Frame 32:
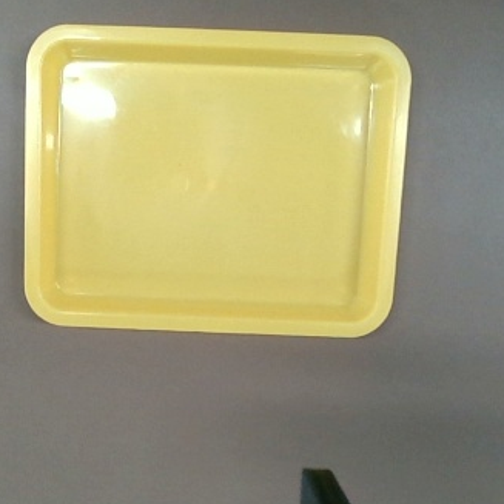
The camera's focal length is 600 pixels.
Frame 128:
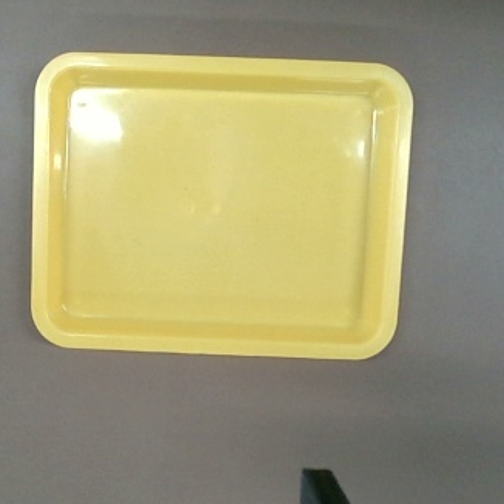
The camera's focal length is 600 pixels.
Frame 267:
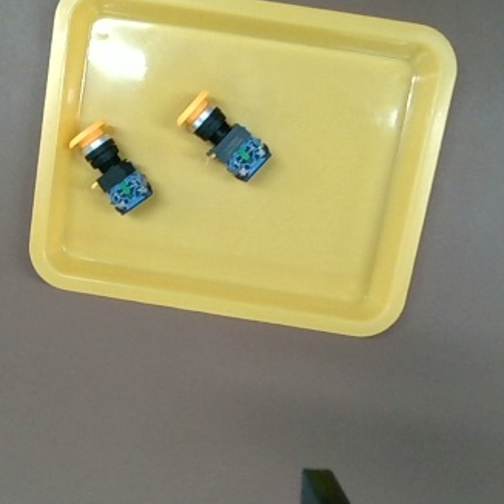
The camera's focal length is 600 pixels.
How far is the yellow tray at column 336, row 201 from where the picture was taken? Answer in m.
0.537
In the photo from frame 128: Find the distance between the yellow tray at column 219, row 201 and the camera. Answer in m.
0.563
